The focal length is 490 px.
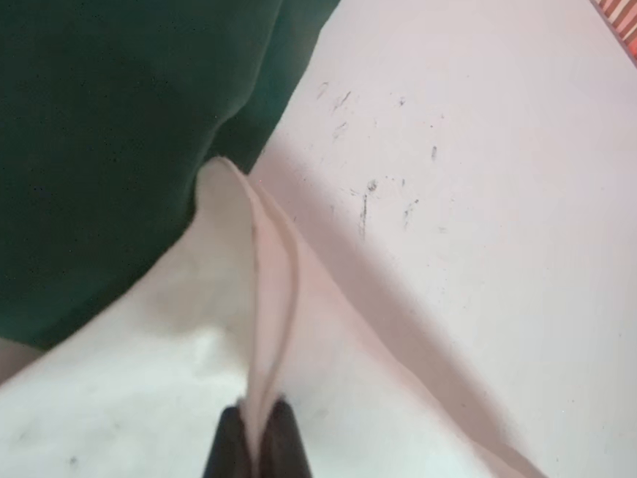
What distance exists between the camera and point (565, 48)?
31.2cm

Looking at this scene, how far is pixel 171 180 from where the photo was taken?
123mm

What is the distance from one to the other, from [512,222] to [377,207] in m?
0.098

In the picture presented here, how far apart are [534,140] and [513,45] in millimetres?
51

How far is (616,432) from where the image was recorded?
0.348 meters

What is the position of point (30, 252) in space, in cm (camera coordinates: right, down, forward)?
(-6.8, 0.3, 10.8)

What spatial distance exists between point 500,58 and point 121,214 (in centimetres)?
22.9

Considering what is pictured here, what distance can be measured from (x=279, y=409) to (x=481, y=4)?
0.238 metres

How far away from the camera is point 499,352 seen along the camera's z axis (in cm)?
27.2

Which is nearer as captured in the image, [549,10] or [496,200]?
[496,200]

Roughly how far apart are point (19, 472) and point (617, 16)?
0.446 meters

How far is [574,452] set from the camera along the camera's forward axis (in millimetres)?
317

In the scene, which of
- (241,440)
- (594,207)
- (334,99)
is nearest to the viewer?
(241,440)

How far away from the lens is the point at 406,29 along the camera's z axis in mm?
225

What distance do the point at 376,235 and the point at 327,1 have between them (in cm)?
9.2

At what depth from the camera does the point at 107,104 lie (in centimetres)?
10.9

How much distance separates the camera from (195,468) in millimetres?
160

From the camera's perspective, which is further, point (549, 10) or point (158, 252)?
point (549, 10)

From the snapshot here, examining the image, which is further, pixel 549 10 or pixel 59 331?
pixel 549 10

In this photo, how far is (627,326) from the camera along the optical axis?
0.358m

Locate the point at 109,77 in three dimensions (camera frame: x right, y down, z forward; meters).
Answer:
(-0.051, -0.036, 0.109)

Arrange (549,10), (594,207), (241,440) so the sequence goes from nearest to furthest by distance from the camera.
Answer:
(241,440), (549,10), (594,207)

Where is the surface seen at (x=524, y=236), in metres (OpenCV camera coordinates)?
(0.107, -0.004, 0.285)
